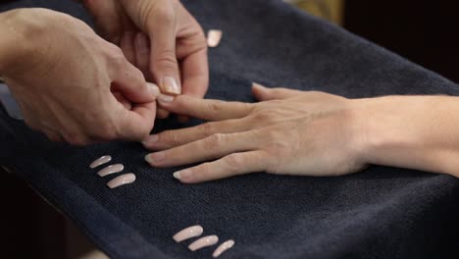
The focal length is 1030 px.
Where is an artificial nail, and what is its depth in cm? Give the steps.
Position in the image: (188, 233)
Endpoints: (174, 238), (202, 229)
Size in the image = √((202 - 174)² + (238 - 229)²) = 29 px
Physical size ≈ 2.2 cm
Depth = focal length · physical size / size in the image = 1030 · 2.2 / 29 = 78.1 cm
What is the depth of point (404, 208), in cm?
75.4
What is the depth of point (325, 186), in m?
0.797
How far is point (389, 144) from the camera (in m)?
0.796
